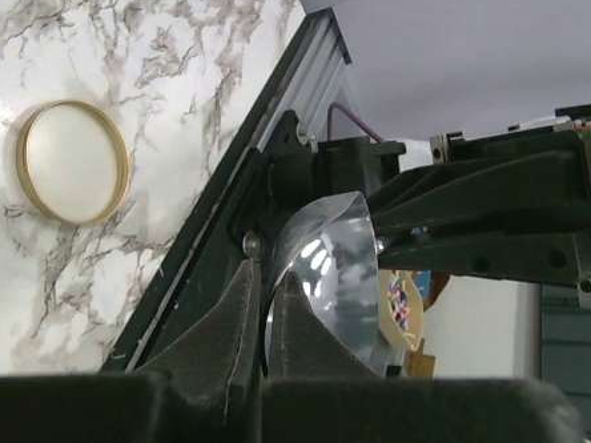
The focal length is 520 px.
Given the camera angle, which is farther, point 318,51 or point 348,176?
point 318,51

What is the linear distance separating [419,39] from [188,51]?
0.39 meters

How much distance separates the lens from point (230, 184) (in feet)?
1.73

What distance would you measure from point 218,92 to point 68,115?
186 mm

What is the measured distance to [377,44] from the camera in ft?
2.50

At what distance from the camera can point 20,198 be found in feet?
1.07

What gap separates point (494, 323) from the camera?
2446mm

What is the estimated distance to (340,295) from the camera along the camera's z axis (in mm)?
178

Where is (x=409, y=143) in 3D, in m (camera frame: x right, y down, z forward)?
(0.111, -0.077, 0.505)

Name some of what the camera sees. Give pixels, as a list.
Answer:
- clear cup (334, 273)

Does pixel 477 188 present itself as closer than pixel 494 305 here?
Yes

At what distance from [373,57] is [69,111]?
1.746 ft

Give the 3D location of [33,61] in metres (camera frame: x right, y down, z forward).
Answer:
(-0.171, -0.104, 0.337)

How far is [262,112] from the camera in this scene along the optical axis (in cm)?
58.6

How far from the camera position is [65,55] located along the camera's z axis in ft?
1.18

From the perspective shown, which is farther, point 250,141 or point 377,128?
point 377,128

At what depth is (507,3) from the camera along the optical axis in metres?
0.66

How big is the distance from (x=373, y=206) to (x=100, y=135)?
0.22 meters
